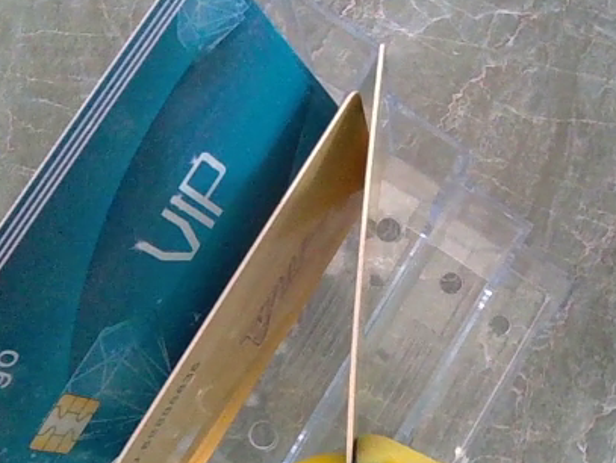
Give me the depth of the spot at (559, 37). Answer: 209 mm.
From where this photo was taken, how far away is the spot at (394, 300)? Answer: 197 mm.
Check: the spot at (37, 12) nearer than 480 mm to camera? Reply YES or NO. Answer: YES.
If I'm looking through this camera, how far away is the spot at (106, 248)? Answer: 99 mm.
